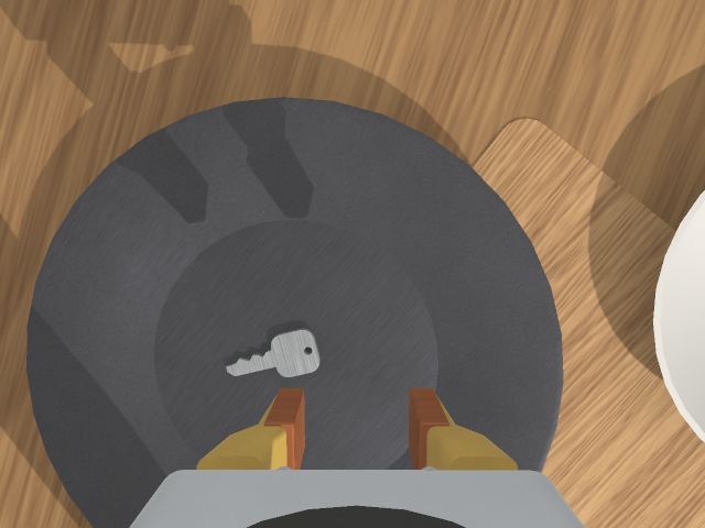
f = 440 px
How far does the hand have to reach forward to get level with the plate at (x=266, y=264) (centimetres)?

The forward offset of the plate at (x=266, y=264) from the gripper's fingertips along the approach axis is 6.7 cm.

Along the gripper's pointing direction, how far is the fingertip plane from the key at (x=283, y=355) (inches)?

The approach-axis offset between the TCP and the key at (x=283, y=355) is 2.5 in.

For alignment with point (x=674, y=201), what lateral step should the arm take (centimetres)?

In the left-right direction, point (x=674, y=201) is displaced from the claw by 15.2 cm to the right.

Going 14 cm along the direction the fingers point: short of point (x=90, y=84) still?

Nope

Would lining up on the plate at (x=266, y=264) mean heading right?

Nope

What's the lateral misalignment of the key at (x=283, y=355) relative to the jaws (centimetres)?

The left-right offset of the key at (x=283, y=355) with respect to the end effector is 3.6 cm to the left.

